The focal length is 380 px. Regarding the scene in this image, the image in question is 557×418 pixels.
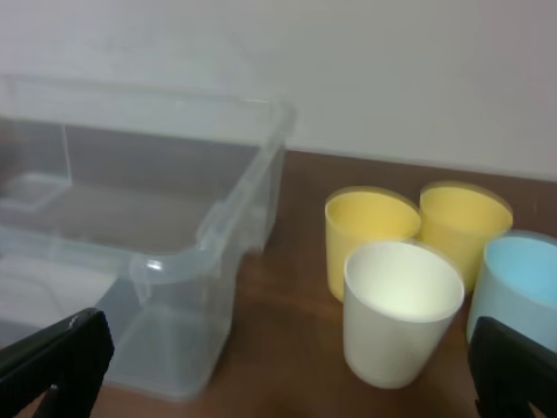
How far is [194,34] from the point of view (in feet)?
1.762

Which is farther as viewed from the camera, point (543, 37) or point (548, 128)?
point (548, 128)

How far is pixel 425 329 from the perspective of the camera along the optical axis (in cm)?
21.4

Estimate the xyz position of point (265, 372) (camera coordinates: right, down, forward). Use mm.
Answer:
(-10, 118, 274)

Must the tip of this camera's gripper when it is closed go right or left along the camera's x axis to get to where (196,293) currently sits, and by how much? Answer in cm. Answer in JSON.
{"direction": "left", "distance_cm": 4.4}

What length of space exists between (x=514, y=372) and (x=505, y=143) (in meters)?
0.554

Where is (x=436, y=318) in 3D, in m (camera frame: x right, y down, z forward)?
(0.090, 0.062, 0.211)

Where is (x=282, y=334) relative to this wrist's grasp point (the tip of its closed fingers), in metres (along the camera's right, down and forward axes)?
(0.002, 0.067, 0.208)

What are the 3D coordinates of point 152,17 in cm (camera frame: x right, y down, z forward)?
(-18.1, -27.5, 54.1)

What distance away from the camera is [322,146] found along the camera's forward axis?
1.966ft

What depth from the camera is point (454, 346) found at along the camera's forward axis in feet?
0.975

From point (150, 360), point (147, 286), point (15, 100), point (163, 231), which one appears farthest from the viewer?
point (15, 100)

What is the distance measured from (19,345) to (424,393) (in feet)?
0.869

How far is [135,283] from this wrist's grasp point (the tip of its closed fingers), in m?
0.119

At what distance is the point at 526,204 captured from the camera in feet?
1.606

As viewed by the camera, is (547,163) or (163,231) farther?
(547,163)

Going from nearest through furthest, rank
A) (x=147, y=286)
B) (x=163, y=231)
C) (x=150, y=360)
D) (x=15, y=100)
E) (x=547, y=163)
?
(x=147, y=286) < (x=150, y=360) < (x=163, y=231) < (x=15, y=100) < (x=547, y=163)

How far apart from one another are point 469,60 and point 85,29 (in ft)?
1.838

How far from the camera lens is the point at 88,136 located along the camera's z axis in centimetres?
43.5

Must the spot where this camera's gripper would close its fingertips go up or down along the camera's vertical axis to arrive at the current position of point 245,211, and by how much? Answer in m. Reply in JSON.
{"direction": "up", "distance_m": 0.033}

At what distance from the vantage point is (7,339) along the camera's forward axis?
271 mm

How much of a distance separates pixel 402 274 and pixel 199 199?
255 mm

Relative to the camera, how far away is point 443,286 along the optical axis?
25.0 cm

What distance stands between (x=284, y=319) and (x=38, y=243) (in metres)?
0.197

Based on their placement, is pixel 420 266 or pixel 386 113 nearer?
pixel 420 266

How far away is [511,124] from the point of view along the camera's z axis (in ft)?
1.711

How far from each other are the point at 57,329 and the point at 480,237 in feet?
0.955
